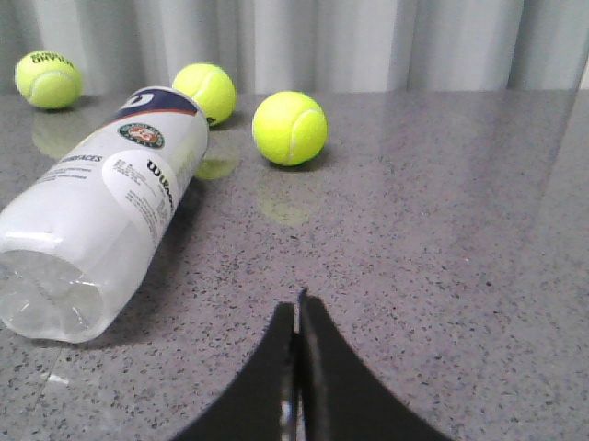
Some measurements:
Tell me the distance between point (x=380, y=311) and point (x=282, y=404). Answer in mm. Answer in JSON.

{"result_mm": 187}

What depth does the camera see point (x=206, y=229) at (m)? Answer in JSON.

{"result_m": 0.320}

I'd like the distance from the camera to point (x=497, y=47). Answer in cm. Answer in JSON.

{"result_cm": 62.0}

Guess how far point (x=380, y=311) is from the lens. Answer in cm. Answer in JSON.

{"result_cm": 24.9}

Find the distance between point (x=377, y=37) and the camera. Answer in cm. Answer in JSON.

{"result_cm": 59.9}

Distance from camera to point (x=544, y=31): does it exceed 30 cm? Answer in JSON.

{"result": true}

